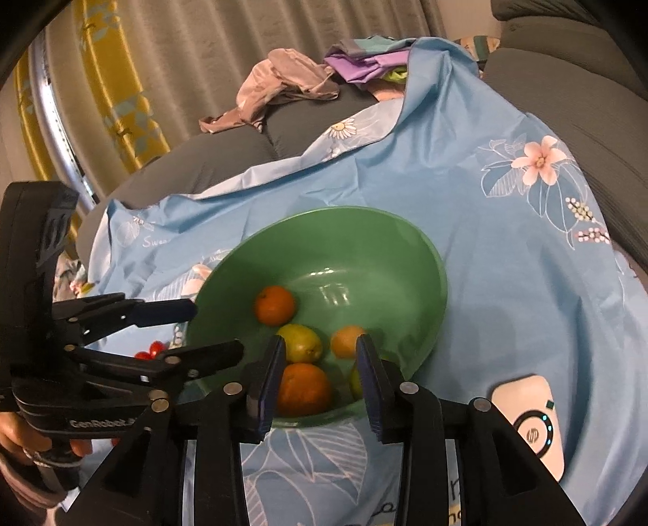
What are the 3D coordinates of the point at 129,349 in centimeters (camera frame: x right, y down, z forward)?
(-30.9, 11.6, 29.8)

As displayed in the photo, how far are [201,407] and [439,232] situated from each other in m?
0.323

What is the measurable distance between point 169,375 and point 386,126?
0.519 metres

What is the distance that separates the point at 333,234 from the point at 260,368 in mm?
184

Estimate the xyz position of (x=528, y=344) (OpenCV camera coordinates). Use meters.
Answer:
(0.186, 0.060, 0.163)

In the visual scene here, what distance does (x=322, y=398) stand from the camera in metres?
0.162

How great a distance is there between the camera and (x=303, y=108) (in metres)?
0.483

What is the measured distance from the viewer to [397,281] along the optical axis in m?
0.228

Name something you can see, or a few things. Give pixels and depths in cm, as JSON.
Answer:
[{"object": "green bowl", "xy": [405, 243], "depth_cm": 20.2}]

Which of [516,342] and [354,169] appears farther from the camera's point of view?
[354,169]

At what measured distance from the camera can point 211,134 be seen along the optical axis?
1.701ft

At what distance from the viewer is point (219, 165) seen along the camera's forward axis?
517 mm

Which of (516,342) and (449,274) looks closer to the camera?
(516,342)

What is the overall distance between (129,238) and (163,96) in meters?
0.645

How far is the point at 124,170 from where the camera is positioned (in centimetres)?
78.6

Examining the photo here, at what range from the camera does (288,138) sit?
0.503 m

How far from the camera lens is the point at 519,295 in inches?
7.86

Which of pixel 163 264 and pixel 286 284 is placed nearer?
pixel 286 284
